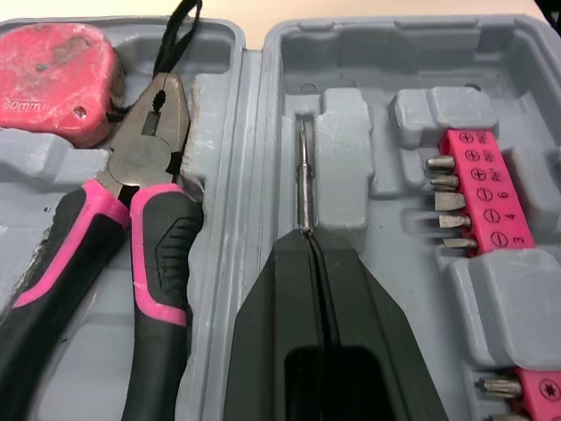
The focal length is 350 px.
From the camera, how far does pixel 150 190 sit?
0.361 feet

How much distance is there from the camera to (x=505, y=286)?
0.09m

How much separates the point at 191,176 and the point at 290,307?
0.07 m

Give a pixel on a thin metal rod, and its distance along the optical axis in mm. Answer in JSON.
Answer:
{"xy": [304, 174], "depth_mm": 119}

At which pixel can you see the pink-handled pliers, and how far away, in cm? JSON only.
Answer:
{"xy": [138, 228], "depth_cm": 10.4}

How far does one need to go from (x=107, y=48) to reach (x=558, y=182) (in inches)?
7.11

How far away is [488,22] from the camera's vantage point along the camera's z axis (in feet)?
0.48

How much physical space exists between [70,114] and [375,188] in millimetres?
118

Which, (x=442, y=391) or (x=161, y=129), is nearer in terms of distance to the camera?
(x=442, y=391)

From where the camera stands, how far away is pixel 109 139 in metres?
0.14

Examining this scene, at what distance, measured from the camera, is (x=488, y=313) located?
9.4 centimetres

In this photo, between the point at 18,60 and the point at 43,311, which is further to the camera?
the point at 18,60

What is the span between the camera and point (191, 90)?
152 mm

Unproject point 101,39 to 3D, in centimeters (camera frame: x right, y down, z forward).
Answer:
(-7.7, -7.4, 14.8)

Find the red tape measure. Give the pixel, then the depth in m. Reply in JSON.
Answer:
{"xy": [50, 71], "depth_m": 0.141}

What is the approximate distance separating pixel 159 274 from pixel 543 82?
0.541 ft

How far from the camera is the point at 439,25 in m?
0.15

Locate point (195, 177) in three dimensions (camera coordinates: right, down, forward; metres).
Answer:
(-0.029, -0.011, 0.120)

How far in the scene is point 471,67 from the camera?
155mm

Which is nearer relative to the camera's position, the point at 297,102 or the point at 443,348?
the point at 443,348
